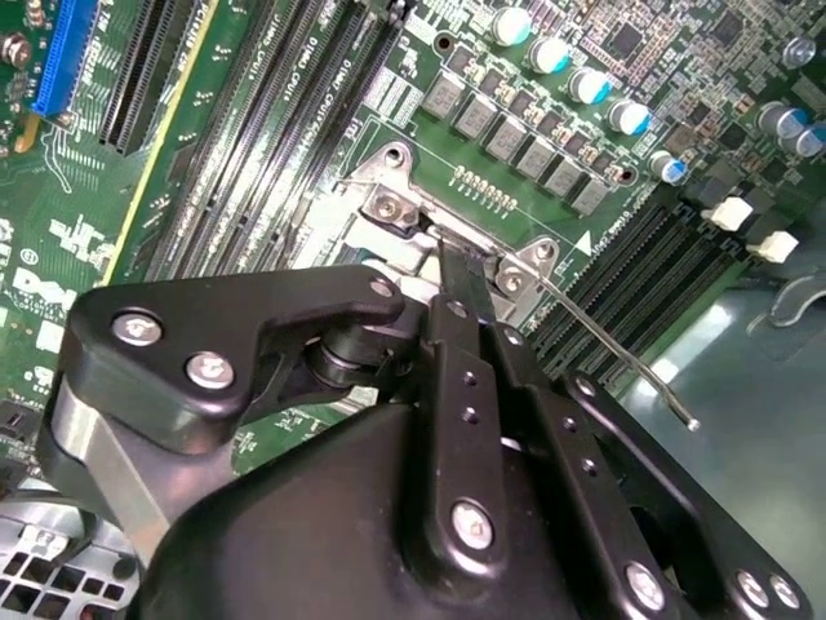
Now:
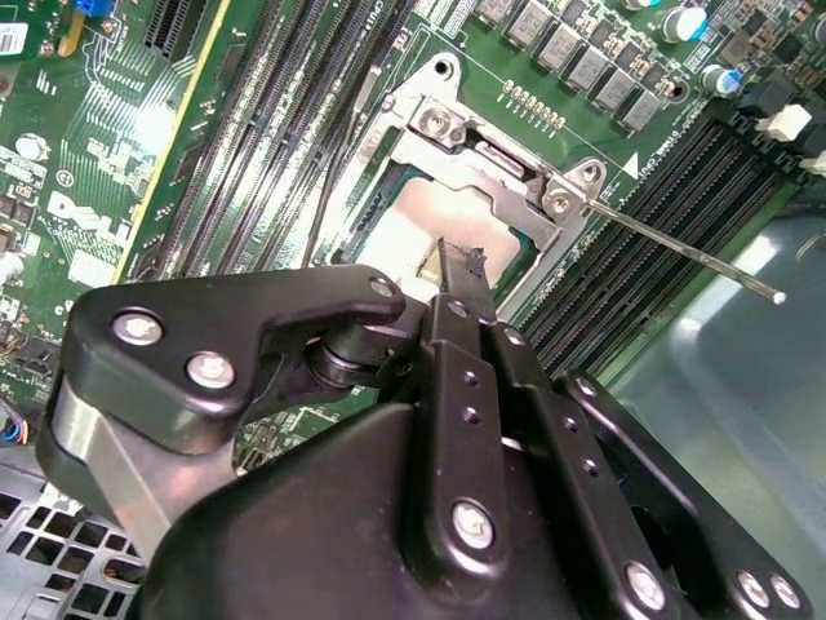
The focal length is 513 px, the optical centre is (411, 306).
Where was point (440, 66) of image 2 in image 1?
[392, 152]
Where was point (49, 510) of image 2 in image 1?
[27, 556]
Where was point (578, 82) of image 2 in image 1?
[526, 171]
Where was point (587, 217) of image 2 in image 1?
[541, 293]
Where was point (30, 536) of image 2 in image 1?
[7, 584]
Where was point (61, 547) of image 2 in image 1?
[37, 593]
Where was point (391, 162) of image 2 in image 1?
[345, 245]
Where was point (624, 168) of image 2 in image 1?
[577, 245]
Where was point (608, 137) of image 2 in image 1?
[560, 217]
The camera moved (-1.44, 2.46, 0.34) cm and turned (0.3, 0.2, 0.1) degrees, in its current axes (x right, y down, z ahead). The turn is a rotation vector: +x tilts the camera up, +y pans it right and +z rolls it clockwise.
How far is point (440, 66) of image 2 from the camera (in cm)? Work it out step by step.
Match in image 1: (392, 152)
Lens distortion: small
Corrected for the turn = (392, 152) rotated by (-0.3, -0.2, -0.1) degrees = (390, 155)
Shift in y = 155 - 66 = 89 px
Pixels from centre = 155 - 306 = -151 px
Depth = (focal length × move down - pixels from centre × move ahead) / shift = (513 × 2.46 - (-151) × 0.34) / 89 = (1261.98 - (-51.34)) / 89 = 1313.32 / 89 = 14.8 cm
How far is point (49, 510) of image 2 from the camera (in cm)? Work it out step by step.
Match in image 1: (27, 556)
Lens distortion: small
Corrected for the turn = (27, 556) rotated by (-0.3, -0.2, -0.1) degrees = (24, 561)
Shift in y = 561 - 510 = 51 px
Pixels from centre = 561 - 306 = 255 px
Depth = (focal length × move down - pixels from centre × move ahead) / shift = (513 × 2.46 - 255 × 0.34) / 51 = (1261.98 - 86.7) / 51 = 1175.28 / 51 = 23.0 cm
